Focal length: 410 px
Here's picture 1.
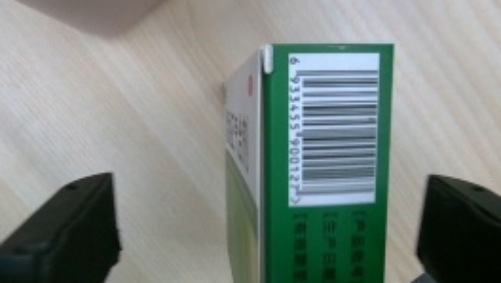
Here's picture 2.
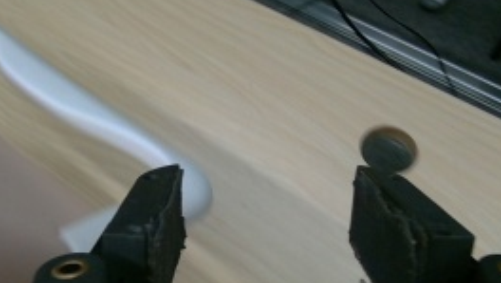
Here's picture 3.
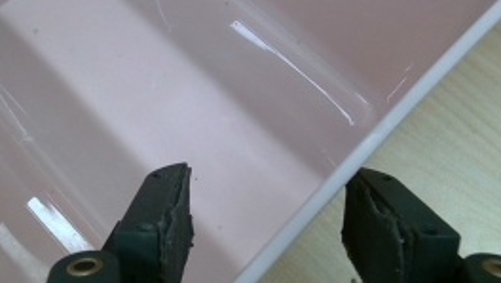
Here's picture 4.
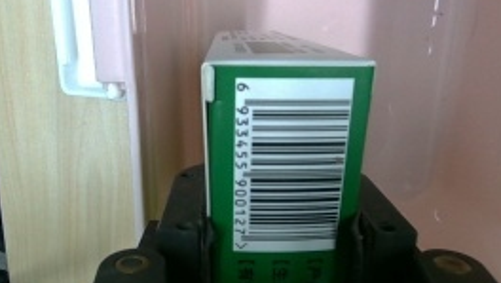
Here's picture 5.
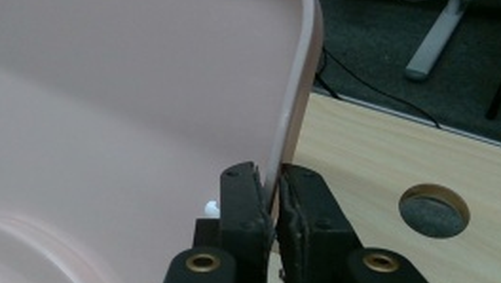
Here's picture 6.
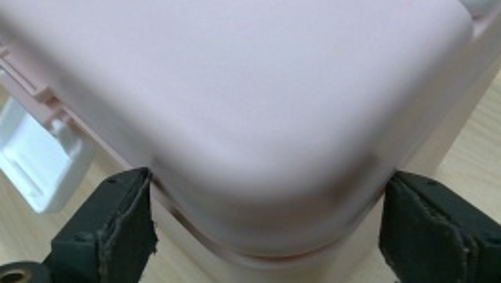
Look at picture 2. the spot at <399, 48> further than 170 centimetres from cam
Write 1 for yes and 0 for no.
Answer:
0
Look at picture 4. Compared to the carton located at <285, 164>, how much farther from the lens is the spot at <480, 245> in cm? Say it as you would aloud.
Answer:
Twelve centimetres
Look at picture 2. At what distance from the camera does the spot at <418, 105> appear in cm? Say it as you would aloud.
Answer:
Thirty-nine centimetres
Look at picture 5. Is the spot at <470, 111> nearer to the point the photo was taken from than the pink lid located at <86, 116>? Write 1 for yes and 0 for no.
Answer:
0
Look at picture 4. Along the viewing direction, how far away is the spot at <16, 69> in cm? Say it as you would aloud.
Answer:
Twenty-four centimetres
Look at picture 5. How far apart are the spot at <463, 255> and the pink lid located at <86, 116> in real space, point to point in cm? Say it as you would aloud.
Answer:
Twenty-six centimetres
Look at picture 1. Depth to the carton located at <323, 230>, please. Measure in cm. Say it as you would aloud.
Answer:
Nine centimetres
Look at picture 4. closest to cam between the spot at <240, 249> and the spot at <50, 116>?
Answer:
The spot at <240, 249>
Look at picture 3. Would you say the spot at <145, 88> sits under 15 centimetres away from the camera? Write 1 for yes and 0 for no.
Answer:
0
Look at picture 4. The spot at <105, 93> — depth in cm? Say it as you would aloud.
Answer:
Thirteen centimetres
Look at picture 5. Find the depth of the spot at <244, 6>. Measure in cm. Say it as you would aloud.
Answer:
Sixteen centimetres
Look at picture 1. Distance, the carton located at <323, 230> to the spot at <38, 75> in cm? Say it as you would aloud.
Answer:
Eighteen centimetres
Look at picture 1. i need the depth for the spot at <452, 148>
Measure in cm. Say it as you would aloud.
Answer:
Twenty-four centimetres
